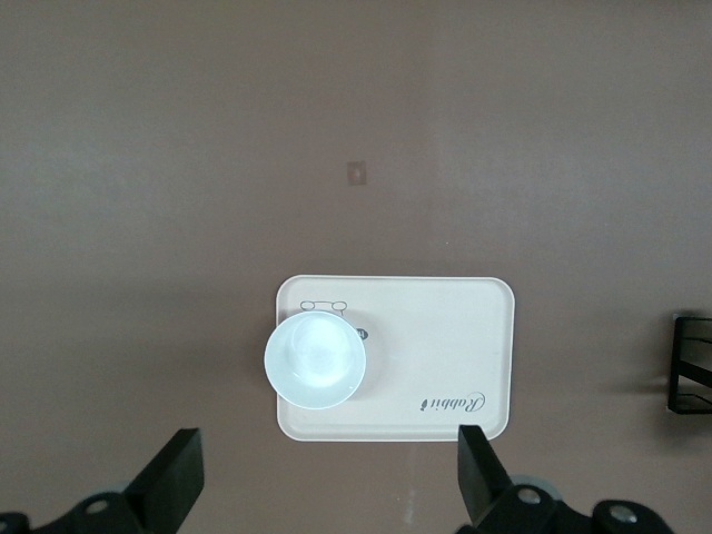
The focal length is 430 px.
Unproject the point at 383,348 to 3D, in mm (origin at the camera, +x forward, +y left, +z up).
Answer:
(565, -31, -101)

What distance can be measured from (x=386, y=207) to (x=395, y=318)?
0.472ft

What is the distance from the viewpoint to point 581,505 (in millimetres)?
594

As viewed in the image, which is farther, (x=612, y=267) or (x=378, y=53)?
(x=612, y=267)

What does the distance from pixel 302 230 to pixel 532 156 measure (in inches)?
12.12

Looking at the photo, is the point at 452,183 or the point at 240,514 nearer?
the point at 452,183

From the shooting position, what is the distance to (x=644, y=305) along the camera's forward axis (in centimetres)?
57.0

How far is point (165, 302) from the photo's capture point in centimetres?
55.3

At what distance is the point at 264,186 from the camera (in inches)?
21.33

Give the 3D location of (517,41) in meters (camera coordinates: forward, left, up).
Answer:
(0.532, -0.197, 0.286)

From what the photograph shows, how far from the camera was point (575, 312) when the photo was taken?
0.568 metres

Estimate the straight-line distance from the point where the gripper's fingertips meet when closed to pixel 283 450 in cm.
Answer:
45.7

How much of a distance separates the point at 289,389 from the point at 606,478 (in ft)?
1.494

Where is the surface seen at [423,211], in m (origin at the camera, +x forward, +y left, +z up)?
(0.550, -0.081, 0.076)

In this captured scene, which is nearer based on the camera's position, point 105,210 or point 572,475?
point 105,210

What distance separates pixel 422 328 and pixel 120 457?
0.437 meters

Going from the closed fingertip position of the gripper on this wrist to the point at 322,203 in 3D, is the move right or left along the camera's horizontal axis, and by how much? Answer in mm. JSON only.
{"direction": "left", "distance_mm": 37}

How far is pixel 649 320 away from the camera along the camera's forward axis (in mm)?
572

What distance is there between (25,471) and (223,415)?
0.898 ft

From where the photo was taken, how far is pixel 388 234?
552 mm

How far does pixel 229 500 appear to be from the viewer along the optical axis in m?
0.580

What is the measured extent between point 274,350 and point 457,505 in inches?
13.22

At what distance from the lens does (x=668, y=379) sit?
1.903 ft

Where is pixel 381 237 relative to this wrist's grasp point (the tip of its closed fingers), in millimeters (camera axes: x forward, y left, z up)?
(388, -38, 106)

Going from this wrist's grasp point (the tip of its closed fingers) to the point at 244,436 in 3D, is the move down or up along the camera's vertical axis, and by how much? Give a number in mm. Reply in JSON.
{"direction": "down", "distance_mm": 158}
